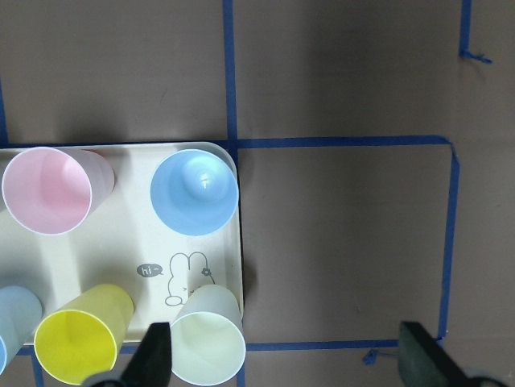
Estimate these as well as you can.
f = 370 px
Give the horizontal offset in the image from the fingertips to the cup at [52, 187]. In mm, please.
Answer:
Left 217 millimetres.
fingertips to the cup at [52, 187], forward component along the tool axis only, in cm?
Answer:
About 20.9 centimetres.
